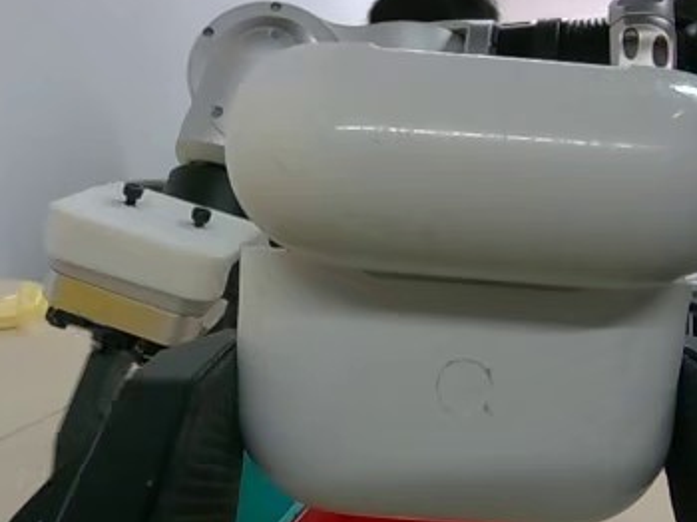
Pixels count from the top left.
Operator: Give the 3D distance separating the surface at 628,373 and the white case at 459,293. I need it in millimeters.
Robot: 20
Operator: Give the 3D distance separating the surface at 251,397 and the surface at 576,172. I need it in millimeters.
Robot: 43
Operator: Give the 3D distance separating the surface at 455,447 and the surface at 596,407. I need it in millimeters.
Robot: 16
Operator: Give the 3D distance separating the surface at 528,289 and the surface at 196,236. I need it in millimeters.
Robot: 111
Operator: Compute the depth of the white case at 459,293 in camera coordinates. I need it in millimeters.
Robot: 84
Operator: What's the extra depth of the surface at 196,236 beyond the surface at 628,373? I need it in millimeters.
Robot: 98
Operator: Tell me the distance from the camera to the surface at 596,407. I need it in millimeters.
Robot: 81
